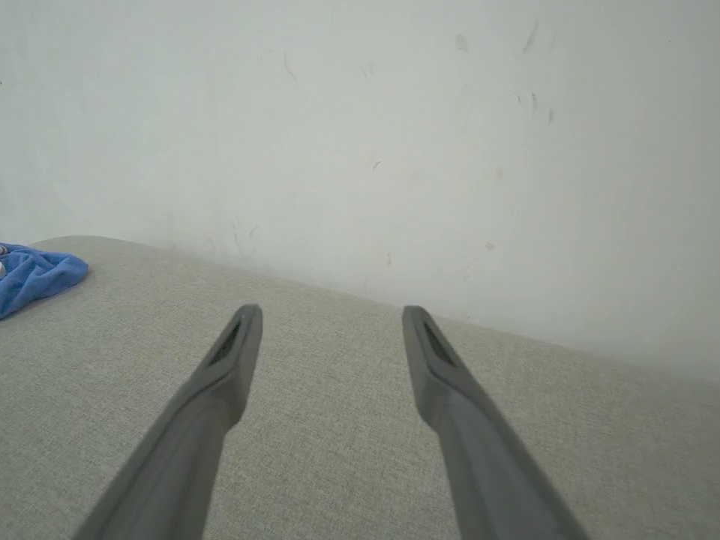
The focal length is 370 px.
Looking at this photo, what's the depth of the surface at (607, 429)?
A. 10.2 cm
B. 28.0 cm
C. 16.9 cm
B.
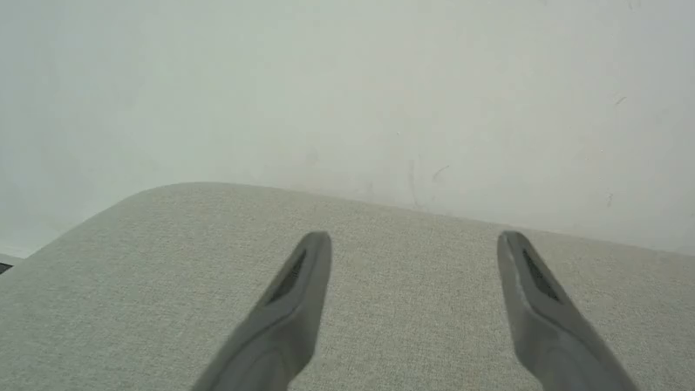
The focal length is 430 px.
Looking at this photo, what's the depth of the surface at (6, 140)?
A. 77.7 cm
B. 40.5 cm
A.
